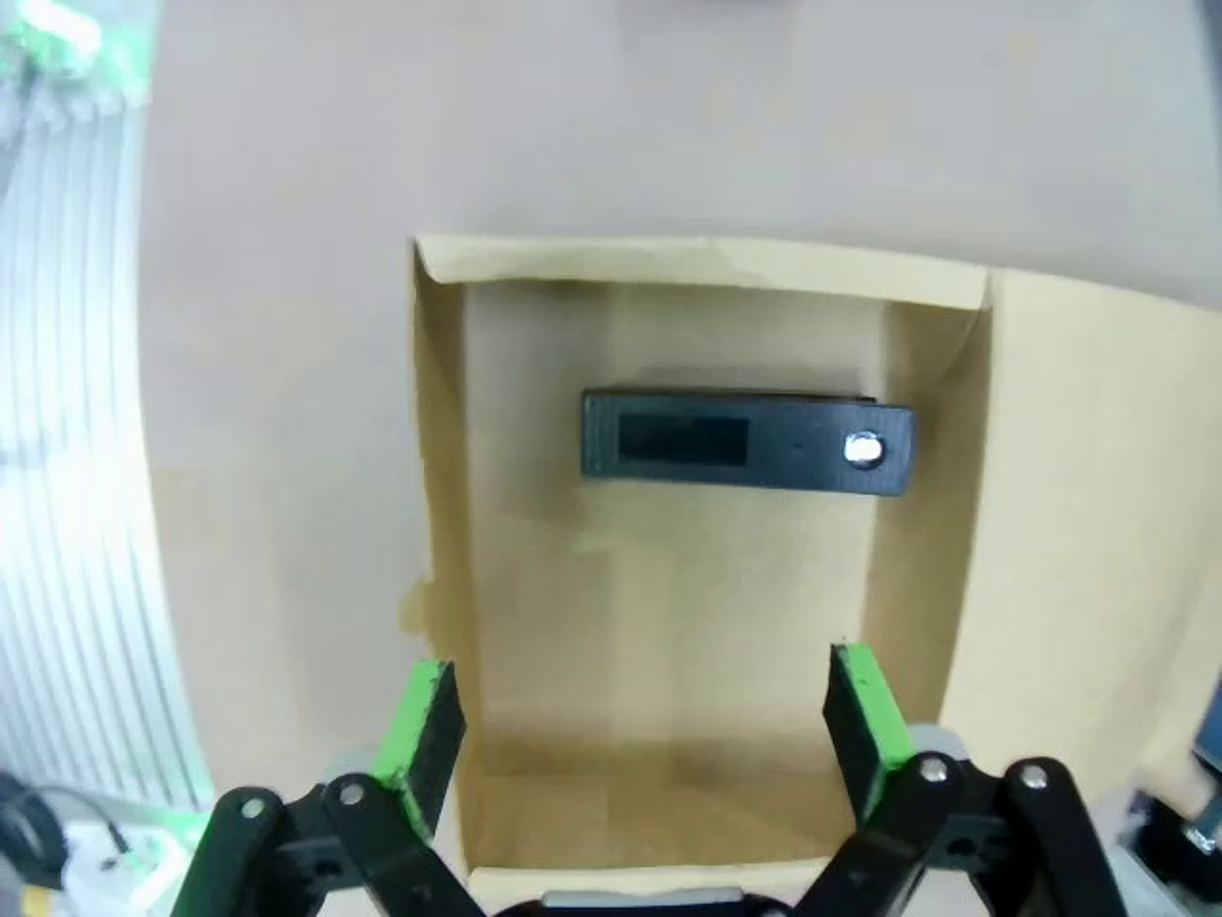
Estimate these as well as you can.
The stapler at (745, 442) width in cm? I'd estimate 3.5 cm.
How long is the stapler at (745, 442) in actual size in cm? I'd put the stapler at (745, 442) at 12.9 cm.
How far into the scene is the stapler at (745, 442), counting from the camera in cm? Somewhere near 25.5 cm.
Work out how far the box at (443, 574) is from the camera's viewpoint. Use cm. Roughly 24.2 cm.
